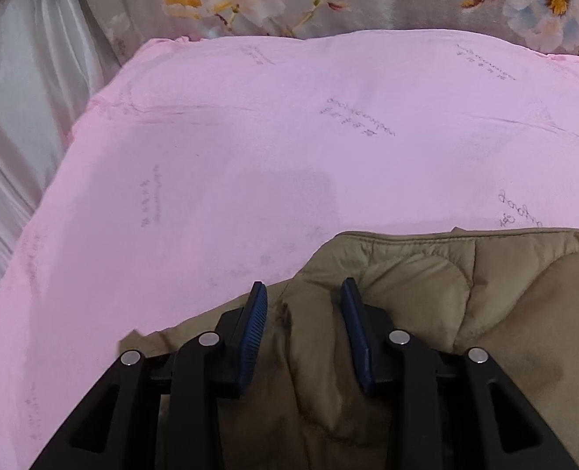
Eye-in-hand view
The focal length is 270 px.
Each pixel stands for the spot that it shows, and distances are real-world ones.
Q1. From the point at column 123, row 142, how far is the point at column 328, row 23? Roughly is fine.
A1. 406 mm

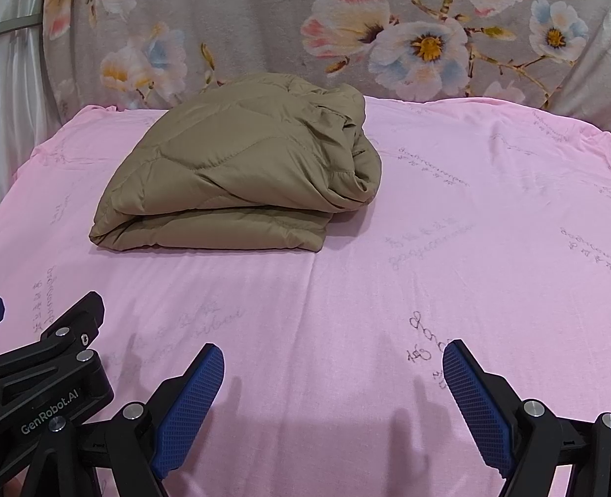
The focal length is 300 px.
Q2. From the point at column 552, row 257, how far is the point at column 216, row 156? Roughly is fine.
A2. 297 mm

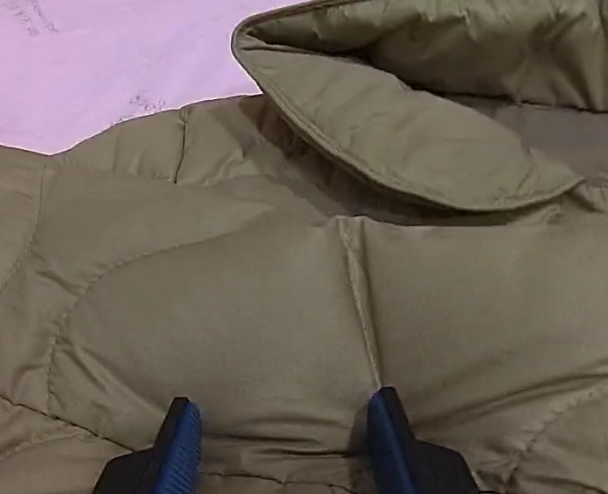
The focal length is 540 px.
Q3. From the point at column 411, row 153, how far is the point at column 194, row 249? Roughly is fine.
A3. 71 mm

